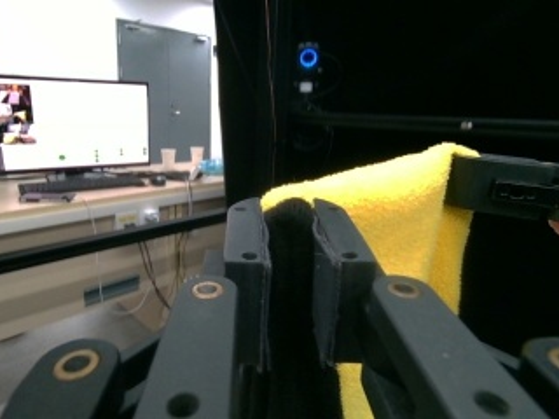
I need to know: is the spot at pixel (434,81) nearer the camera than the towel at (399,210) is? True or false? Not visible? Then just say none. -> false
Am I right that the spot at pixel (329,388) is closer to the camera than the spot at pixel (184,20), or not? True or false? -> true
